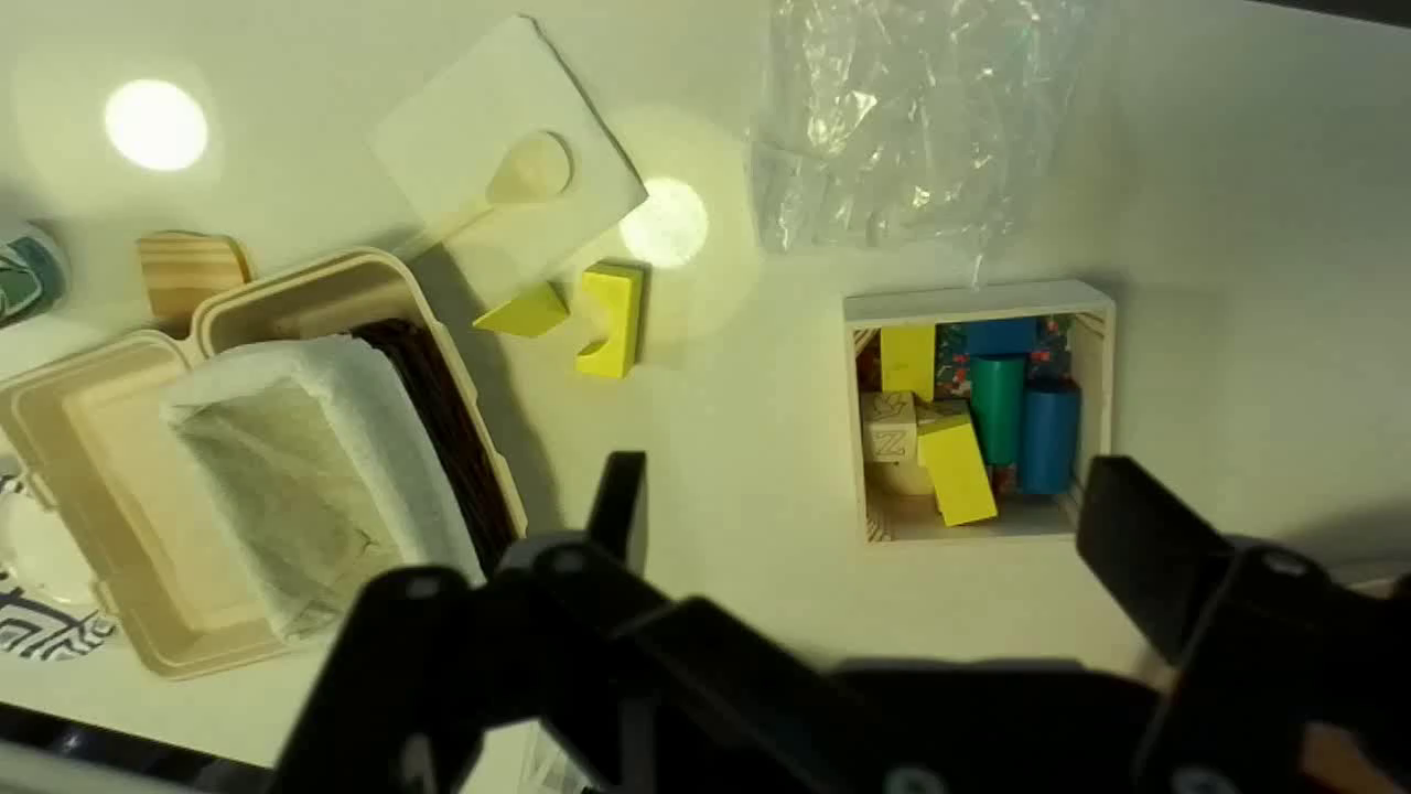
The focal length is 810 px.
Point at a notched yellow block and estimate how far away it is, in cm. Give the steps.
Location: (618, 320)
Edge pixels: (603, 376), (613, 265)
Size in the image = sqrt((613 - 603)^2 + (376 - 265)^2) = 111 px
Real size: about 6.4 cm
Distance from the camera = focal length * real size / size in the image = 810 * 6.4 / 111 = 46.7 cm
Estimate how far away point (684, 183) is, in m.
0.460
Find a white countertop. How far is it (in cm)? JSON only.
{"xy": [732, 441], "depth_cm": 50.8}
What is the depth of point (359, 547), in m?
0.537
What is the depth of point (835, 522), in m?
0.517
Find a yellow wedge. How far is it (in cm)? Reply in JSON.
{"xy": [526, 312], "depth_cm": 46.9}
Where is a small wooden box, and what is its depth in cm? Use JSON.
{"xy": [980, 303], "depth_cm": 42.5}
